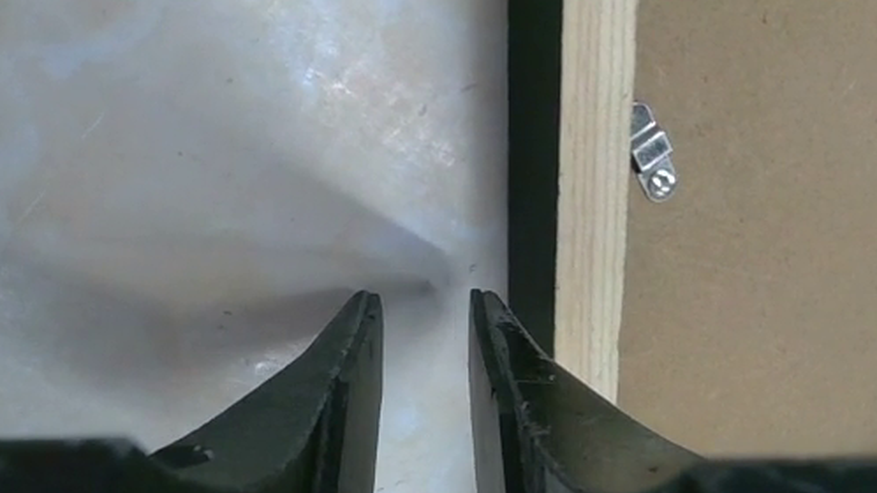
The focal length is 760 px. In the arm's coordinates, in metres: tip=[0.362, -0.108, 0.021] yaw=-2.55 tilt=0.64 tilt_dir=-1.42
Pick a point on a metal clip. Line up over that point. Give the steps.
Metal clip: at (647, 152)
Going straight down, the gripper lands at: (414, 297)
Offset right in the picture ~ 0.051 m
Offset up in the picture ~ 0.027 m
Picture right, in the arm's axes = (cos(yaw), sin(yaw)) = (cos(-2.55), sin(-2.55)) = (-0.830, -0.558)
Picture up, in the arm's axes = (-sin(yaw), cos(yaw)) = (0.558, -0.830)
Move = offset right * picture right + offset up * picture up = 0.051 * (-0.830, -0.558) + 0.027 * (0.558, -0.830) = (-0.027, -0.051) m
Goal = tip + move = (0.362, -0.108) + (-0.027, -0.051) = (0.335, -0.159) m
Distance to move = sqrt((-0.027)**2 + (-0.051)**2) = 0.058 m
Lined up to begin with (within 0.02 m)? 0.058 >= 0.02, so no
